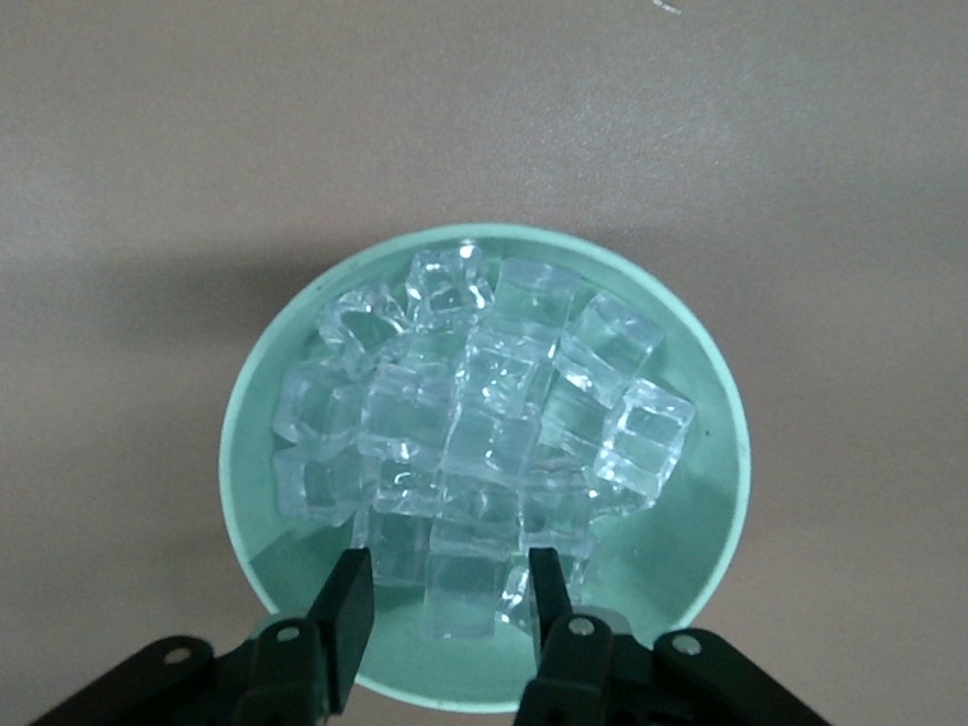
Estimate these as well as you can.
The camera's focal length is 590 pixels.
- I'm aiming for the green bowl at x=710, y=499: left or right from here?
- Right
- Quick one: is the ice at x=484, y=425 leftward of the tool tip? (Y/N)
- N
